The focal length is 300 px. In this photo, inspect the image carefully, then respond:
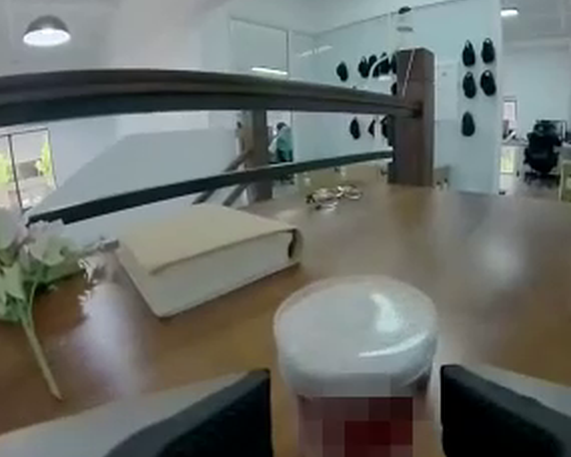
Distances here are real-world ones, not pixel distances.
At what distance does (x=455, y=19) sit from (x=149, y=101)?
130.15 inches

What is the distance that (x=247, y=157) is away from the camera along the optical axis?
2.33m

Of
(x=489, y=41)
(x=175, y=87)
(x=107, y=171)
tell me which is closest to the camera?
(x=175, y=87)

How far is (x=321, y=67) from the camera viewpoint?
12.558ft

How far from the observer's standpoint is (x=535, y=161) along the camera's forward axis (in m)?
4.06

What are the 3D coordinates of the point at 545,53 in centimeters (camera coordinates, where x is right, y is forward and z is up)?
(476.3, 390.6, 344.1)

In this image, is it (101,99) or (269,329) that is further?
(101,99)

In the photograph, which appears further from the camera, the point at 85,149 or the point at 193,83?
the point at 85,149

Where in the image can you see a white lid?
(355, 321)

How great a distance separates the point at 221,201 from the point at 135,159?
25.46 inches

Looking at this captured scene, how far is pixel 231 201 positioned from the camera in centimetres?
228.0

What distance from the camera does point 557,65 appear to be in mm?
3807

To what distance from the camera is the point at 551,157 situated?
12.676 ft

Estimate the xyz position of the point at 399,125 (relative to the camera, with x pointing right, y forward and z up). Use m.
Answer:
(0.494, 1.237, 0.466)

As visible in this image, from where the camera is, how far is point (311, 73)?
396.8cm

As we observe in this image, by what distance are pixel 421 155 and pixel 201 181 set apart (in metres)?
1.09

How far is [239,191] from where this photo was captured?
7.610 ft

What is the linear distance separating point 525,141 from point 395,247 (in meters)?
6.45
